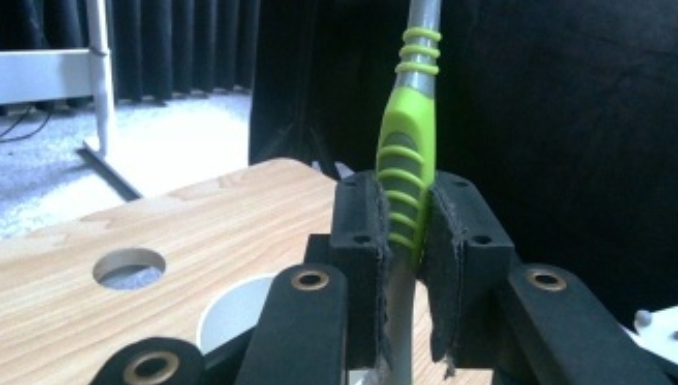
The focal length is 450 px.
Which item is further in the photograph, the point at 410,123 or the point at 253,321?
the point at 253,321

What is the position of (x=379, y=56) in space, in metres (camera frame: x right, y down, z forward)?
(0.132, -0.440, 1.459)

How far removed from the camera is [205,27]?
2273 mm

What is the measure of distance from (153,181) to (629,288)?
1458 millimetres

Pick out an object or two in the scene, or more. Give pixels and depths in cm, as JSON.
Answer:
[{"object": "green ribbed grip", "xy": [408, 170], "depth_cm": 9.8}]

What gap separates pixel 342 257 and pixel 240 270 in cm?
30.2

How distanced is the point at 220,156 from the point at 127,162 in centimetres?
33.6

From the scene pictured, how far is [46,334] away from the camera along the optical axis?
0.931 ft

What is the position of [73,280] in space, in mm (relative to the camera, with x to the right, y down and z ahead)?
(-189, 63, 326)

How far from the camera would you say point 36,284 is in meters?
0.317

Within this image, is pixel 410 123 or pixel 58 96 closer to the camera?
pixel 410 123

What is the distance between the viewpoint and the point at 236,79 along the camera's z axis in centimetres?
252.8

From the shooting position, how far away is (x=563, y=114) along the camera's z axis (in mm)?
1071

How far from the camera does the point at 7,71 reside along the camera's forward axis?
1386 mm

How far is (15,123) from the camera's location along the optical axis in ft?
5.924

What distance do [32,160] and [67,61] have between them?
0.384 meters

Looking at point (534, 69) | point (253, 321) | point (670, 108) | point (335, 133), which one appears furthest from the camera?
point (335, 133)

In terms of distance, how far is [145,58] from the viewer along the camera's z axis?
7.060 ft
